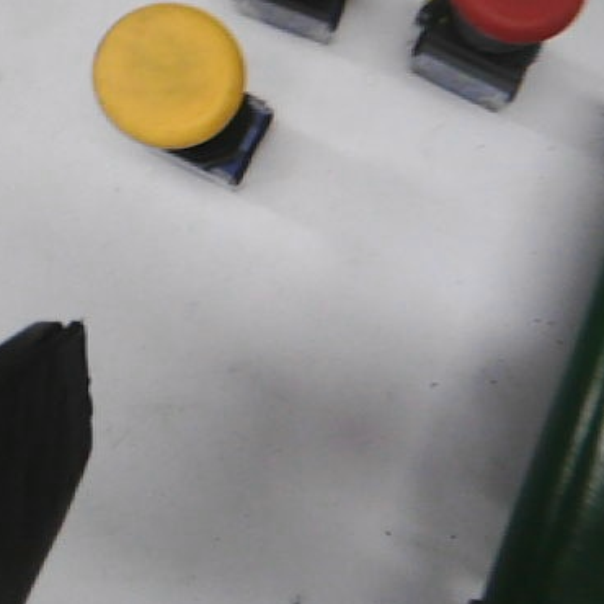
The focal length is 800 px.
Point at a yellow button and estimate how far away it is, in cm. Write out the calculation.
Location: (167, 66)
Edge pixels: (93, 75), (244, 75)
Span in pixels = 244 - 93 = 151 px
Physical span ≈ 3.7 cm
Depth = focal length · physical span / span in pixels = 800 · 3.7 / 151 = 19.6 cm
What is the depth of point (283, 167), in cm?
27.3
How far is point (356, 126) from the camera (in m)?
0.277
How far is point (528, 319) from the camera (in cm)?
26.5
